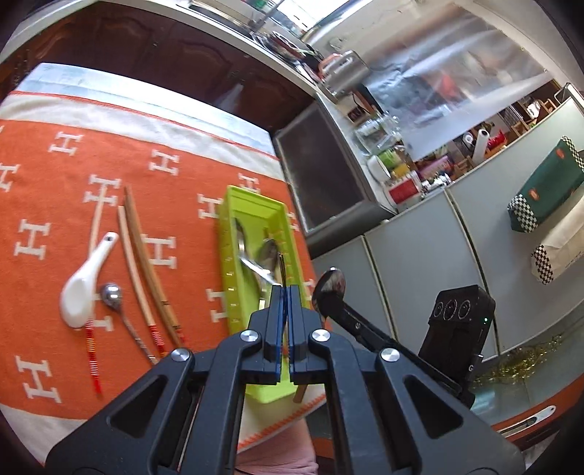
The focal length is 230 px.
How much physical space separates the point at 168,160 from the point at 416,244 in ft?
2.277

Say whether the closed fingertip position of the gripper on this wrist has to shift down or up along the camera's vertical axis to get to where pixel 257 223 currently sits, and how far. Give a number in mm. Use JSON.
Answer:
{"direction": "up", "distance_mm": 46}

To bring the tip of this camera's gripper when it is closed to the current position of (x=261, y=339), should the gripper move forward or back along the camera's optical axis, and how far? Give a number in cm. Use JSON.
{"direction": "back", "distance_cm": 5.3}

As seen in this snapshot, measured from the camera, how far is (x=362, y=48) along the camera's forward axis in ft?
3.549

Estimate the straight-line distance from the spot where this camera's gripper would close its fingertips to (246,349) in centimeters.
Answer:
6.2

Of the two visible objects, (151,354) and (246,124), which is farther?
(246,124)

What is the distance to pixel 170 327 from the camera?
0.686 ft

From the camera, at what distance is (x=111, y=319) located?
166mm

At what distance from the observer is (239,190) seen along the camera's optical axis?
332mm

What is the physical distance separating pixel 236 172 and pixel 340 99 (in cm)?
100.3

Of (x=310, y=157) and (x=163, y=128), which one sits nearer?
(x=163, y=128)

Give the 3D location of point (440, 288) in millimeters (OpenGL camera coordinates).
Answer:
(468, -178, -547)

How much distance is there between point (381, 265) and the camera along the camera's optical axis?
0.699 metres

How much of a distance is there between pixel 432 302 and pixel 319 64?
1.316 m

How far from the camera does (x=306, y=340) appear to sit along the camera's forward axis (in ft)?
0.254

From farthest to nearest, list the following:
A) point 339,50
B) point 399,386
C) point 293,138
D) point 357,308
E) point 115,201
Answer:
point 339,50
point 293,138
point 357,308
point 115,201
point 399,386

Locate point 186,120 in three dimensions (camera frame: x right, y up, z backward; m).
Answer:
(-0.197, 0.217, -0.378)

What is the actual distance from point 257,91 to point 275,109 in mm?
147

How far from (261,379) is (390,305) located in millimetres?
709

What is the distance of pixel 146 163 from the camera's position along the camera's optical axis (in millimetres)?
278

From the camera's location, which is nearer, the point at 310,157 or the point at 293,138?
the point at 310,157

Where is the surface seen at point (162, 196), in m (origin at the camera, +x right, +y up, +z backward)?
(-0.173, 0.047, -0.280)

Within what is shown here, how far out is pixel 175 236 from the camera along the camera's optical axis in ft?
0.884

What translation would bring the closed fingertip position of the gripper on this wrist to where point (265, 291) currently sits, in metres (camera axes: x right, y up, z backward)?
(-0.030, -0.056, -0.193)

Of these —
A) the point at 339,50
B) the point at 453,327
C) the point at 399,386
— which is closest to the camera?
the point at 399,386

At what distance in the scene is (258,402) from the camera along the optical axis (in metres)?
0.230

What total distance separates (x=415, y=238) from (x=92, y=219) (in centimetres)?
77.5
